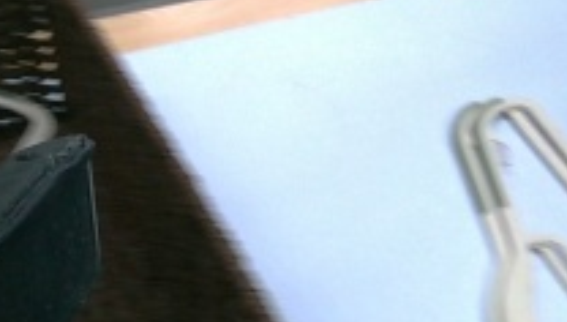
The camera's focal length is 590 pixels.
the depth at the point at (377, 167), in inches?
I'd estimate 16 in.
Determine the additional camera distance of the point at (219, 83) over the point at (391, 298). Give it in inches.
That's about 5 in.
What distance is the point at (527, 102) from the camera at, in inches?
Close to 19 in.
Work out how far the point at (303, 287) is from the camera's viewpoint. Give it in inches.
That's 13 in.
Is the distance from the camera to the point at (159, 255) smaller than the distance from the camera to the point at (203, 176)?
Yes
Find the distance between the point at (219, 83) and the point at (391, 298). Give it in inches.
Estimated: 9 in.
